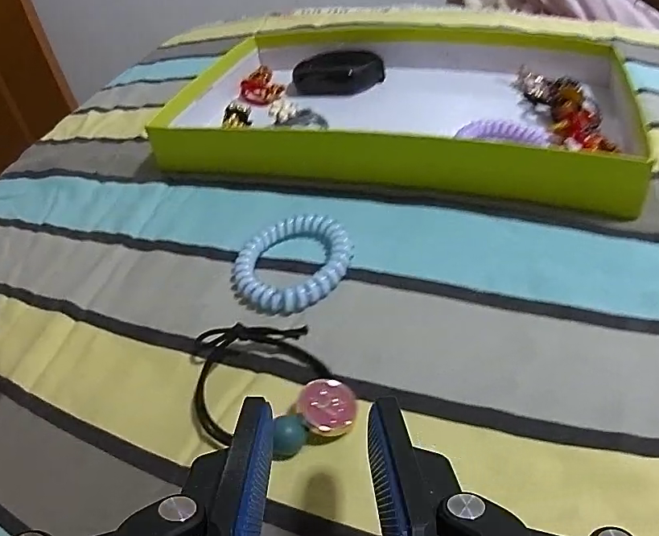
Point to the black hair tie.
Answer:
(240, 369)

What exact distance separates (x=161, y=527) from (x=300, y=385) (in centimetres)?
10.8

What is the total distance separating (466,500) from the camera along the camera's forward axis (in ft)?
0.252

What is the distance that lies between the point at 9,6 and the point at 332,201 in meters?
1.018

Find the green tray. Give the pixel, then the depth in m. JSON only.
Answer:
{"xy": [401, 164], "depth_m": 0.235}

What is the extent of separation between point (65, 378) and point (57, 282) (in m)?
0.073

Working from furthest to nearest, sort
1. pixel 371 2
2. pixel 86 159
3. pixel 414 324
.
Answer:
pixel 371 2 → pixel 86 159 → pixel 414 324

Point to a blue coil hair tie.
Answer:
(294, 265)

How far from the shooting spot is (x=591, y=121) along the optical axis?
24.7 centimetres

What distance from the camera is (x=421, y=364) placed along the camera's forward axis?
0.175m

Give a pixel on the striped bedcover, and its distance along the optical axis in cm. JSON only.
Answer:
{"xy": [562, 458], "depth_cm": 13.9}

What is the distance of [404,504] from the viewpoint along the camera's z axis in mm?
80

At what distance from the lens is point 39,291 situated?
0.245 meters

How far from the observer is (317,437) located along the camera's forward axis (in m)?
0.161

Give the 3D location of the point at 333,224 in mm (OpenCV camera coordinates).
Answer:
(2, -20, 226)

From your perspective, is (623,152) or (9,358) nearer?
(9,358)

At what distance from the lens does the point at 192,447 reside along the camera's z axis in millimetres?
165

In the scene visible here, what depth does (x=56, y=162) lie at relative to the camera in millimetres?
352

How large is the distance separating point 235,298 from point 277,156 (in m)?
0.086

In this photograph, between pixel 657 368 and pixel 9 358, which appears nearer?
pixel 657 368

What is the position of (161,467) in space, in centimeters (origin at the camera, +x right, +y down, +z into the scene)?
(-6.0, 7.1, 16.1)
